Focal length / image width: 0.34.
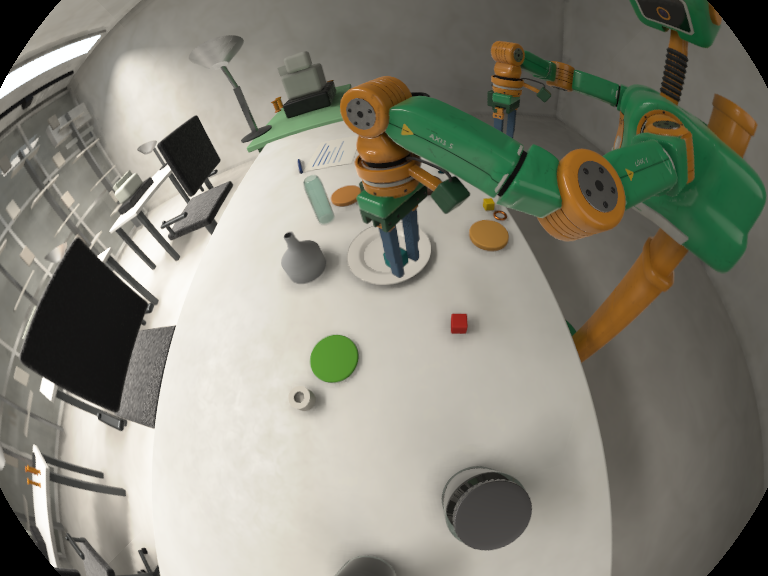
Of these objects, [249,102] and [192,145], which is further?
[249,102]

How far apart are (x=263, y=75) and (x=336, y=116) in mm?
2118

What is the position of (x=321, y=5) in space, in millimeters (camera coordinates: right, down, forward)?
(-695, -3142, 1603)

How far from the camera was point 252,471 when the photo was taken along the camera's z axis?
0.369 metres

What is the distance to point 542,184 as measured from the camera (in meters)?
0.161

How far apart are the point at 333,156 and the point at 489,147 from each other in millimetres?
986

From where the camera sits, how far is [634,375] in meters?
0.881

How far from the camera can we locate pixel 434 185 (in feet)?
0.733

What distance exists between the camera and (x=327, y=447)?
1.277 feet

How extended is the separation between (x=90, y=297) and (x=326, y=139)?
4.053 ft

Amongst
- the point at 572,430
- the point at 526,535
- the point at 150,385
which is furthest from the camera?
the point at 150,385

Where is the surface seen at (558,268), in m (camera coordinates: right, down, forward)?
(1.068, -0.119, 1.348)

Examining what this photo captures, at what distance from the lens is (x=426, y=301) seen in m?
0.527

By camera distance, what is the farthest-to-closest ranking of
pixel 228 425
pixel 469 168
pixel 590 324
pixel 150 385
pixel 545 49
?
pixel 545 49
pixel 150 385
pixel 590 324
pixel 228 425
pixel 469 168

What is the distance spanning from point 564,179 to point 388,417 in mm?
417

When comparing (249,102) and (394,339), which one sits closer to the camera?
(394,339)

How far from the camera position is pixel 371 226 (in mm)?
664

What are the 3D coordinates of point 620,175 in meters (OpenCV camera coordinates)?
(0.208, -0.099, 0.147)

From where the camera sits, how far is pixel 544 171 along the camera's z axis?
0.161 m

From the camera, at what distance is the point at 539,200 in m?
0.169

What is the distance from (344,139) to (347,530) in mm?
1367

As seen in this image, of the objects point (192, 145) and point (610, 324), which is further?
point (192, 145)

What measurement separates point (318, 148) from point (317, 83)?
3.090 feet
